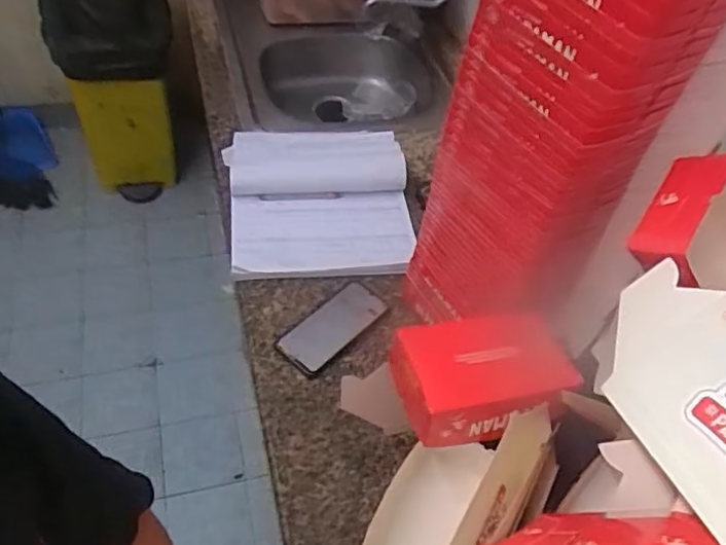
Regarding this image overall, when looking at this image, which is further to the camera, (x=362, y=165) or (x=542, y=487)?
(x=362, y=165)

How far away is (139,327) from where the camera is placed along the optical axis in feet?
6.51

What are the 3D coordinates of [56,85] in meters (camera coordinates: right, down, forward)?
(-1.216, -0.740, 2.490)

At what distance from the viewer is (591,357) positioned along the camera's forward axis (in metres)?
0.80

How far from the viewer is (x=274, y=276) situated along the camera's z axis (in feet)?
3.17

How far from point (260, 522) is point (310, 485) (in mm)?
900

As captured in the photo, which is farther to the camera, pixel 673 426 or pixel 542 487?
pixel 542 487

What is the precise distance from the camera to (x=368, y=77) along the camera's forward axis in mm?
1608

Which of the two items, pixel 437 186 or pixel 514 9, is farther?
pixel 437 186

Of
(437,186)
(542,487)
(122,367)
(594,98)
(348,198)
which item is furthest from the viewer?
(122,367)

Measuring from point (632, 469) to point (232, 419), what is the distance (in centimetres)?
137.1

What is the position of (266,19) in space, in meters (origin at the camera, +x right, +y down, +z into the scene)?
(-0.241, -0.637, 1.578)

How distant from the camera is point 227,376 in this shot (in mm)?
1830

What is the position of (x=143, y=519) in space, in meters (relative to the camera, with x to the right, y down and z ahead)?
(-0.157, 0.177, 0.449)

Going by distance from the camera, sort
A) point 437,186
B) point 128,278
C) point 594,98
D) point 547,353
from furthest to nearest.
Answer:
point 128,278 > point 437,186 > point 547,353 > point 594,98

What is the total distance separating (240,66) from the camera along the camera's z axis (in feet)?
4.84

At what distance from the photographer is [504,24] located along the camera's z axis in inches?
23.65

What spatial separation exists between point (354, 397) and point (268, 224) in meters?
0.40

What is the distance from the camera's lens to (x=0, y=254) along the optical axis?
2.12 meters

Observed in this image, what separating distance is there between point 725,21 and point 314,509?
648 millimetres

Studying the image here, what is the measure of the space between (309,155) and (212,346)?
3.206ft

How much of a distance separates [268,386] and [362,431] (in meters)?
0.14

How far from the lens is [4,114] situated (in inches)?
95.03
